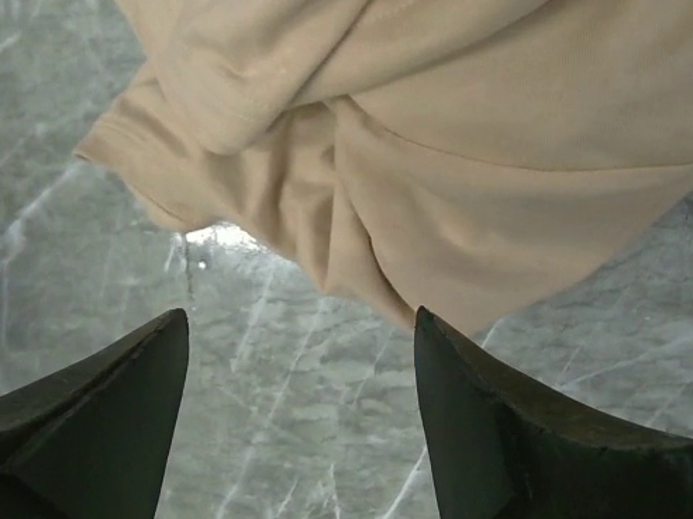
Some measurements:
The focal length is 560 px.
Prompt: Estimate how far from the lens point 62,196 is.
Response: 11.3 inches

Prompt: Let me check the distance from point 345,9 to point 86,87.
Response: 6.4 inches

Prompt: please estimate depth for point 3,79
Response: 10.8 inches

